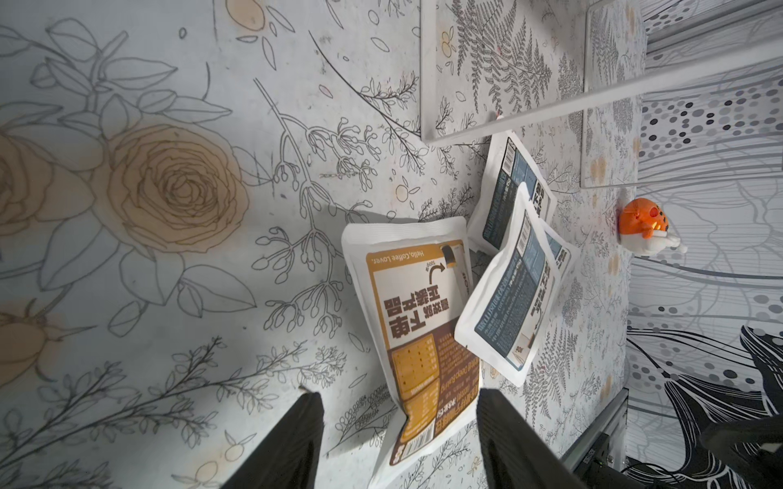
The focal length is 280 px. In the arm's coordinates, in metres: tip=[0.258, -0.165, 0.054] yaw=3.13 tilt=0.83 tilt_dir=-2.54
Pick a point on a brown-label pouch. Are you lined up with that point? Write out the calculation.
Brown-label pouch: at (420, 280)
Going straight down, the gripper lands at: (331, 357)
Offset right in the picture ≈ 0.039 m
Offset up in the picture ≈ 0.032 m
Picture right, in the arm's axes = (cos(yaw), sin(yaw)) = (cos(3.13), sin(3.13)) = (-1.000, 0.012)
Picture up, in the arm's axes = (-sin(yaw), cos(yaw)) = (-0.012, -1.000)
Move = offset right × picture right + offset up × picture up = 0.039 × (-1.000, 0.012) + 0.032 × (-0.012, -1.000) = (-0.039, -0.032) m
New position = tip + move = (0.258, -0.165) + (-0.039, -0.032) = (0.219, -0.197) m
Length of the move = √((-0.039)² + (-0.032)²) = 0.050 m
Lined up (within 0.02 m)? 0.050 ≥ 0.02, so no
